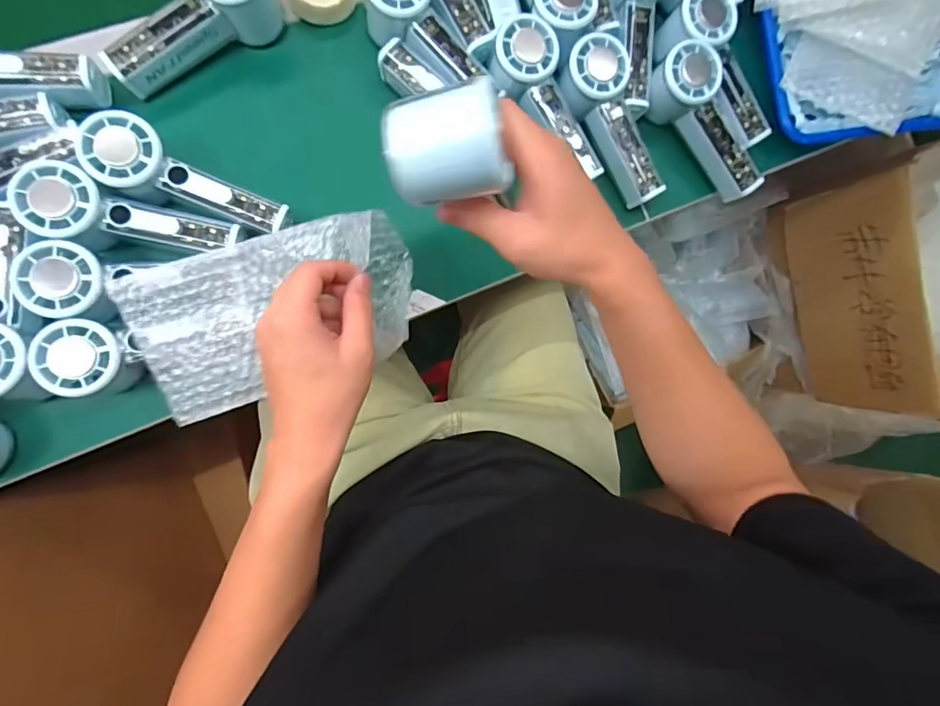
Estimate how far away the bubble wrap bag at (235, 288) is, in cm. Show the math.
Edges: (141, 355), (413, 263)
Actual size ≈ 22.1 cm
Size in pixels = √((413 − 141)² + (355 − 263)²) = 287 px
Focal length ≈ 470 px
Distance from the camera = focal length × actual size ÷ size in pixels = 470 × 22.1 ÷ 287 = 36.2 cm
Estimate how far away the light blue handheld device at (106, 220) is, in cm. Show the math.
Edges: (14, 175), (229, 246)
Actual size ≈ 18.6 cm
Size in pixels = √((229 − 14)² + (246 − 175)²) = 226 px
Distance from the camera = focal length × actual size ÷ size in pixels = 470 × 18.6 ÷ 226 = 38.7 cm
